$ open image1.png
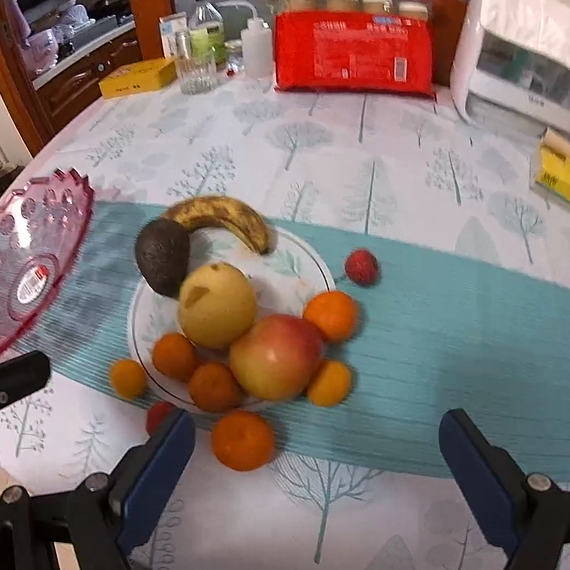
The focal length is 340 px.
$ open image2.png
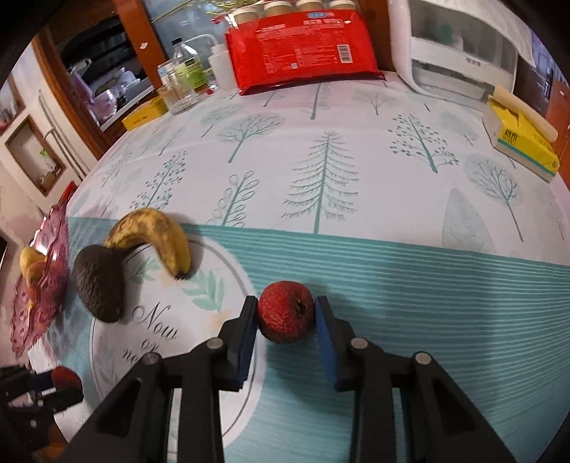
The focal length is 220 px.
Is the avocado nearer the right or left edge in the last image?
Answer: Left
